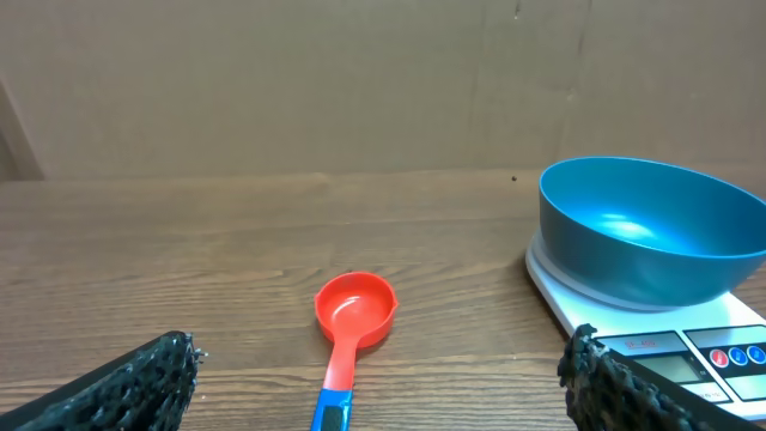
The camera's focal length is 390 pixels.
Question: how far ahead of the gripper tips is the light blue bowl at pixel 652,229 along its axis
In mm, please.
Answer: 259 millimeters from the fingertips.

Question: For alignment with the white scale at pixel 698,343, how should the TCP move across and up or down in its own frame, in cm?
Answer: The sideways and vertical offset from the gripper's axis to the white scale at pixel 698,343 is 23.3 centimeters to the right and 13.7 centimeters down.

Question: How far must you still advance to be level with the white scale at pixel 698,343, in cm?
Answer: The white scale at pixel 698,343 is 14.5 centimeters ahead.

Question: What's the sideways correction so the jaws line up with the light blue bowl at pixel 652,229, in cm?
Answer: For the light blue bowl at pixel 652,229: 26.0 centimeters to the right.

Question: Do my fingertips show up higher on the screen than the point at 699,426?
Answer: Yes.

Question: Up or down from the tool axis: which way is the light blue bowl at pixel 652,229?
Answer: In the gripper's own frame, the vertical direction toward the light blue bowl at pixel 652,229 is down.

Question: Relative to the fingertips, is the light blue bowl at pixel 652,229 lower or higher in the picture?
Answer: In the picture, the light blue bowl at pixel 652,229 appears higher than the fingertips.

